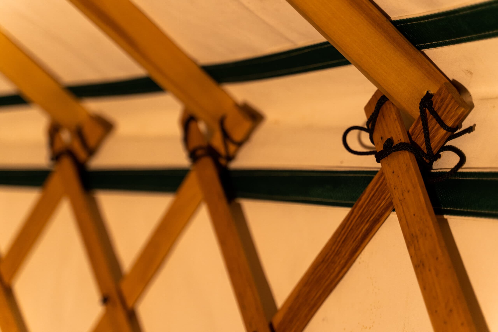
[request] To grasp the wooden slat at (162, 239), what opening width is needed, in millimetres? Roughly is fine. Just the number.
[reply] 39
[request] What depth does the camera see the wooden slat at (162, 239) at, in millimetres? Roughly is fine. Just the number.
[reply] 985
[request] Tell me if the black rope knot at (411, 148) would slide into a 300mm opening without touching the sides. Return a boolean.
[reply] true
